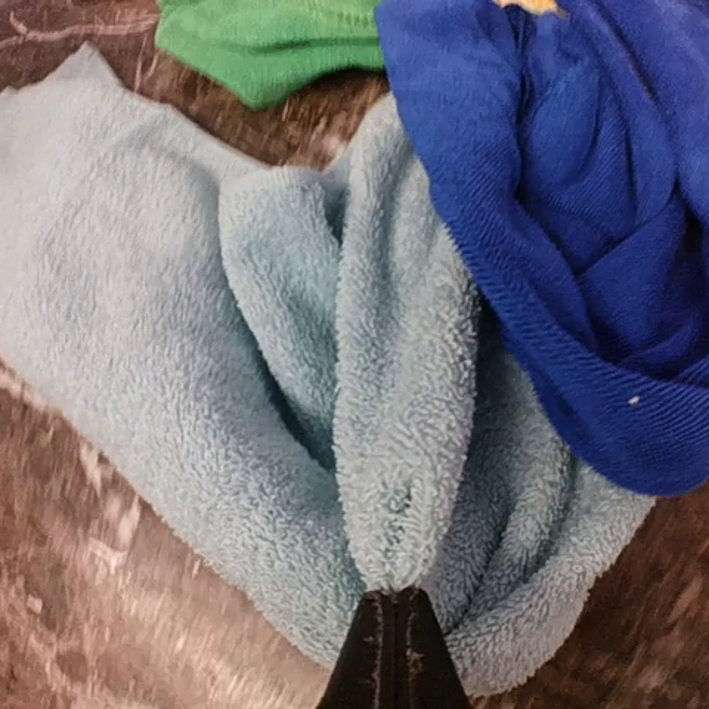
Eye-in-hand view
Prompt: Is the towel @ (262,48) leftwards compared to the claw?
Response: yes

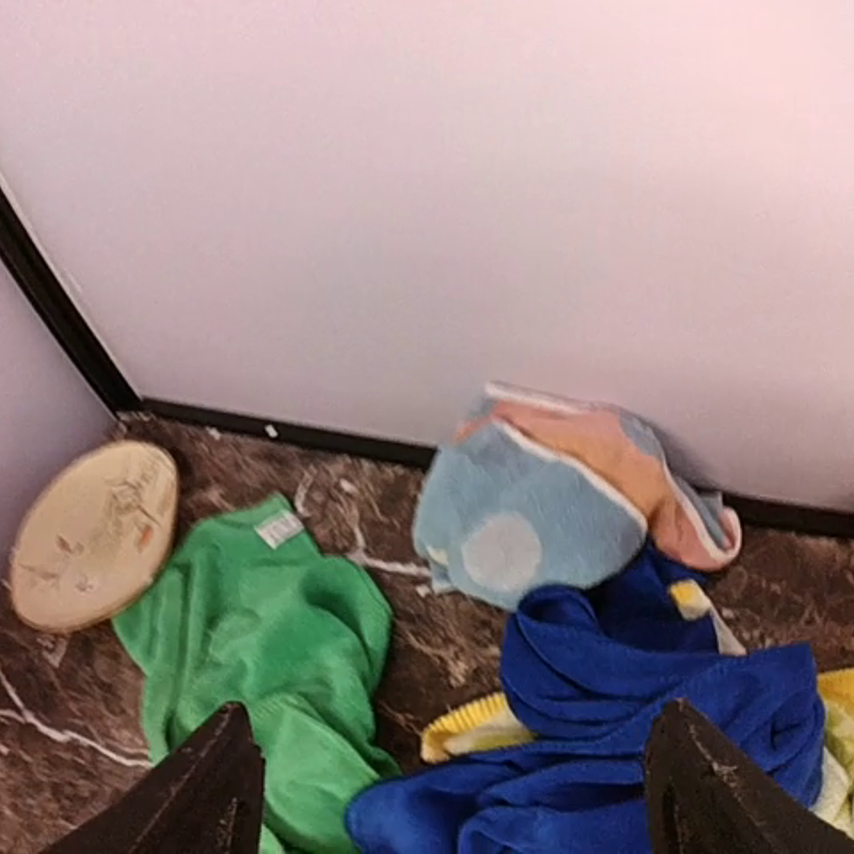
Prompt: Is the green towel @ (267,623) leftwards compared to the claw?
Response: yes

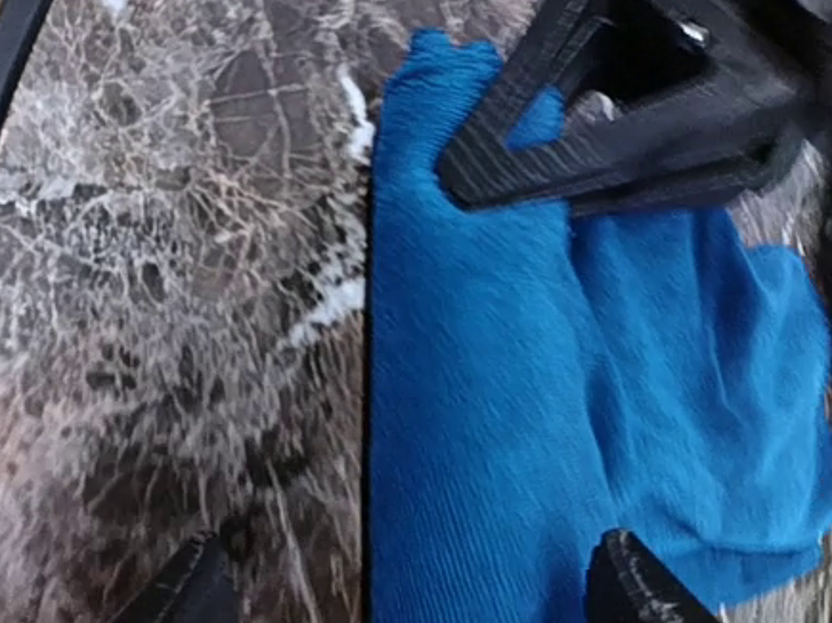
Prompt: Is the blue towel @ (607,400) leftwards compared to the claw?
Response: no

